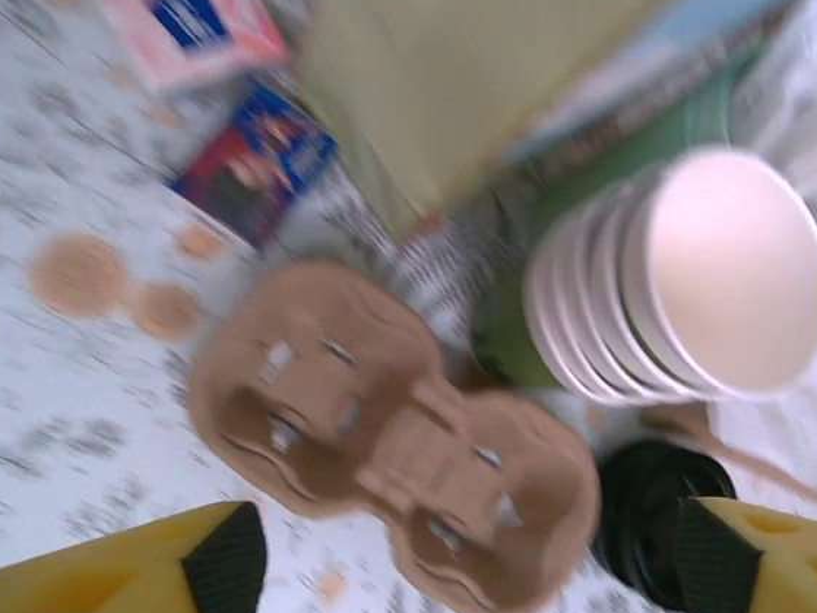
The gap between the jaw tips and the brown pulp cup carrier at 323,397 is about 8.6 in.
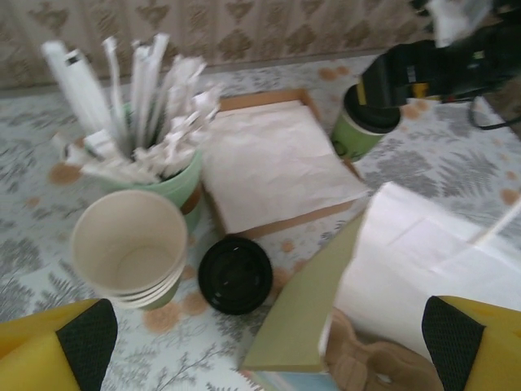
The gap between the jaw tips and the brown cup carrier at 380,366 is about 13.4 in.
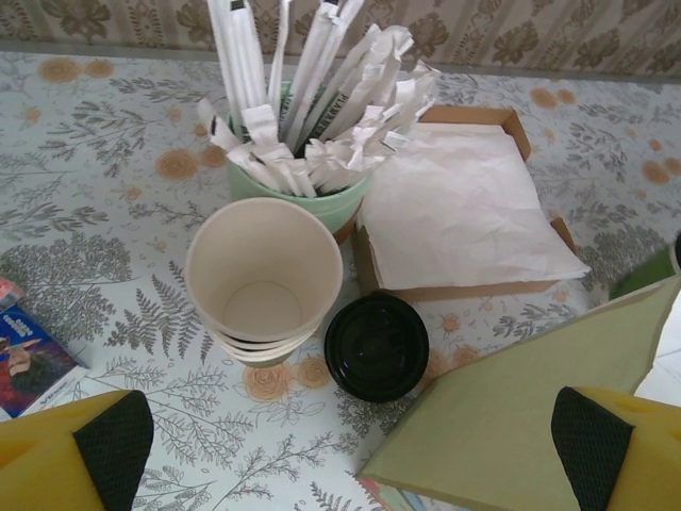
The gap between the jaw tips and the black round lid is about 11.0 in.
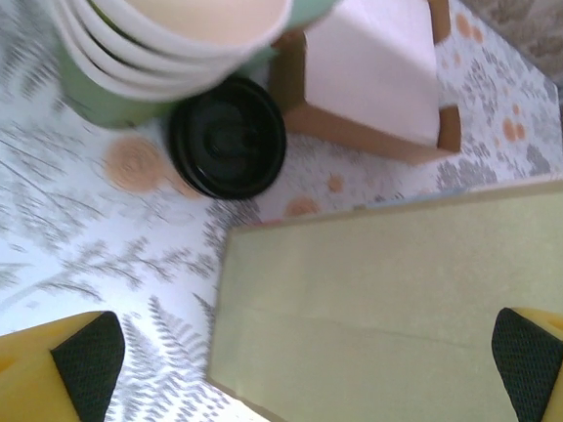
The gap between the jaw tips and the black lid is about 8.3 in.
